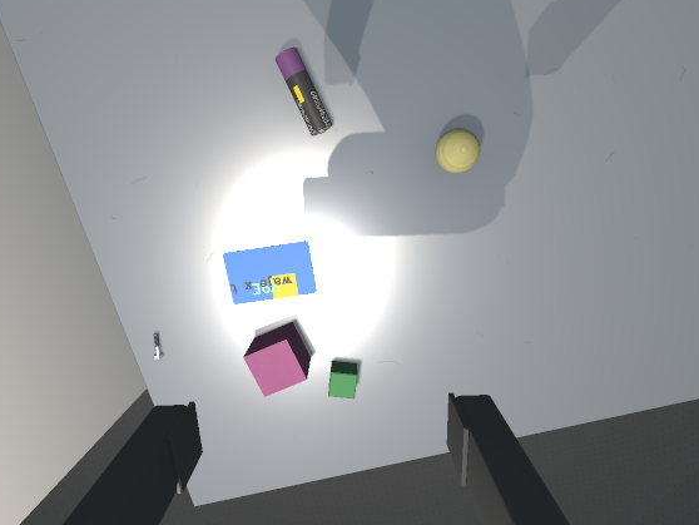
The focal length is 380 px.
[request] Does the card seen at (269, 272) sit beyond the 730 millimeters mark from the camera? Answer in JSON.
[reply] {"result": false}
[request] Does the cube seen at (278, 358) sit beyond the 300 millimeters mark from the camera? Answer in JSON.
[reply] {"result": true}
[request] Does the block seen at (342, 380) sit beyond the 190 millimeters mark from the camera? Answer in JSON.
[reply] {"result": true}
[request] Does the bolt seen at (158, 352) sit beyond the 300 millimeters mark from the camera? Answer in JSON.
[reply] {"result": true}
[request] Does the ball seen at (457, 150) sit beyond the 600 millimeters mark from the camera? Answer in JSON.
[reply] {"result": false}
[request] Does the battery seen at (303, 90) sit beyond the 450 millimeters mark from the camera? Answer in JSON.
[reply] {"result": false}
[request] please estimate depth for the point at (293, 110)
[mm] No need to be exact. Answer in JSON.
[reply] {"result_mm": 351}
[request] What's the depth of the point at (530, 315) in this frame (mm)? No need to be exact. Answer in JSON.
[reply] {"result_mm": 396}
